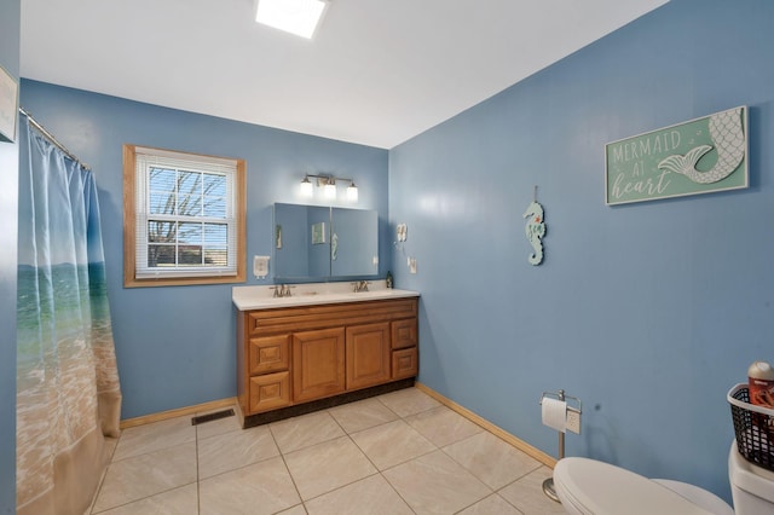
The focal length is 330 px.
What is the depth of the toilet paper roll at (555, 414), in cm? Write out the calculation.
Edges: (554, 398), (554, 429)
True size ≈ 17.1 cm
Apparent size = 429 − 398 = 31 px
Depth = focal length × true size ÷ apparent size = 330 × 17.1 ÷ 31 = 182.0 cm
